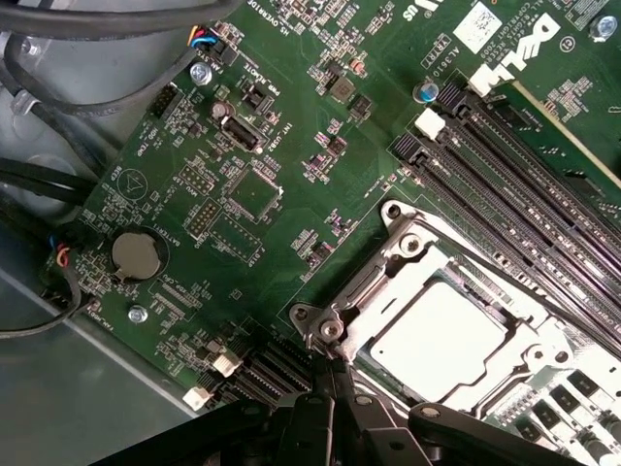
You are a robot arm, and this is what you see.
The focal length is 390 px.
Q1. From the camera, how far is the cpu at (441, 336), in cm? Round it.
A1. 15 cm

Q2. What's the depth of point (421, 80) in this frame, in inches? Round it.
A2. 6 in

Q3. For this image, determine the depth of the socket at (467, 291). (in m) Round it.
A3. 0.15 m

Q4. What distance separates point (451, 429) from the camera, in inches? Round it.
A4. 4 in

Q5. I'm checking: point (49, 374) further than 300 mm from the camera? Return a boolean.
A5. false

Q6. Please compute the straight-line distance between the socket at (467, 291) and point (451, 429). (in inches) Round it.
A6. 3 in

